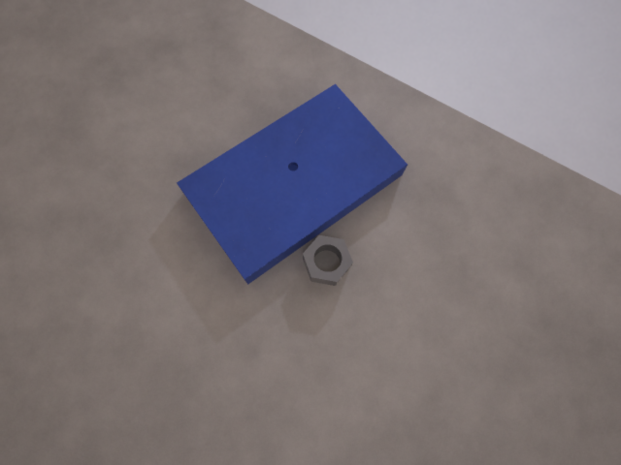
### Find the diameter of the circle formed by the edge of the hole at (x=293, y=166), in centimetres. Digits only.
0.9

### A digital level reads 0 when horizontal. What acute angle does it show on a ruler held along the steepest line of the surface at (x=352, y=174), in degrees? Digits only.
0

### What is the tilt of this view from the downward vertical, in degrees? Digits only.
18

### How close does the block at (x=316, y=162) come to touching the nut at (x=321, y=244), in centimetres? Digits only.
0.5

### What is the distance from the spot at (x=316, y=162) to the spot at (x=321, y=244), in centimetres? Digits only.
7.8

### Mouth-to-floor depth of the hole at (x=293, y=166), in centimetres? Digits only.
0.5

